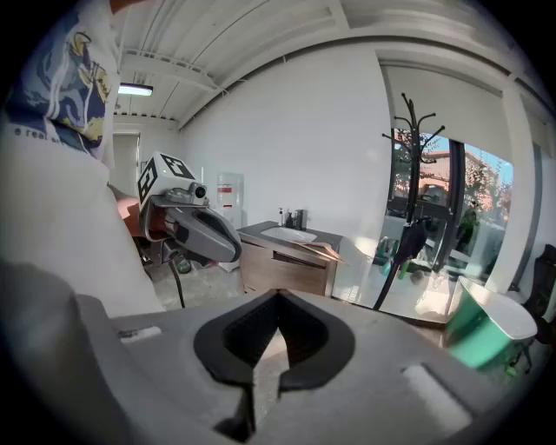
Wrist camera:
### Work out whether pixel 158,230 or pixel 365,146 is the more distant one.
pixel 365,146

### How far back from the lens is pixel 360,202? Use cm.
94.6 cm

### Could you tell me how far apart pixel 360,202 and pixel 158,230 really are? Use cm.
115.8 cm

